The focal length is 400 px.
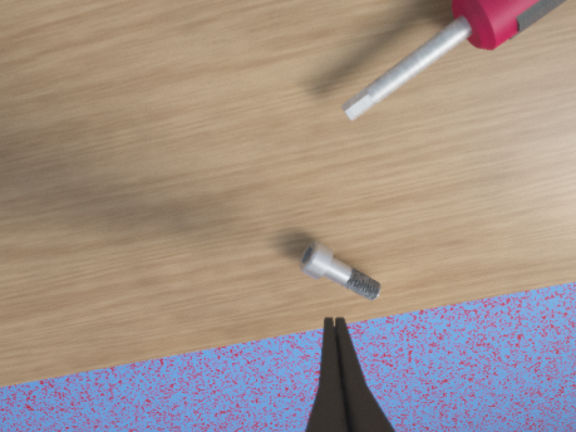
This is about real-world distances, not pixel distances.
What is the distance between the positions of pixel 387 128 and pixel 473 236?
0.067 metres

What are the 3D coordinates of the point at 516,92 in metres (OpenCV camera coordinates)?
(0.087, -0.047, 0.150)

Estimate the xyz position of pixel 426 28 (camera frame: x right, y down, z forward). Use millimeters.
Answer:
(49, -66, 141)

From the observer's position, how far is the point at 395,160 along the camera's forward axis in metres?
0.163

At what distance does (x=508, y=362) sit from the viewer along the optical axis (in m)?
0.220

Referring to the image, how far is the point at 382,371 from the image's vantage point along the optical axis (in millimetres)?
225

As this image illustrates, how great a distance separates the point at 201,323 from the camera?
20.7 cm

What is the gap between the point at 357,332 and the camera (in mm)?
211

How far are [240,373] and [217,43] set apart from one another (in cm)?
17.2

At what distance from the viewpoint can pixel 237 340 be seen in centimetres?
21.2

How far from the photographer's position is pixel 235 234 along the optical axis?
0.182m

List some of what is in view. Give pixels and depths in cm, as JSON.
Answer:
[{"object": "bolt", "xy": [336, 271], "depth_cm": 17.5}]

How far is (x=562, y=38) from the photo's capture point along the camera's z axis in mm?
141
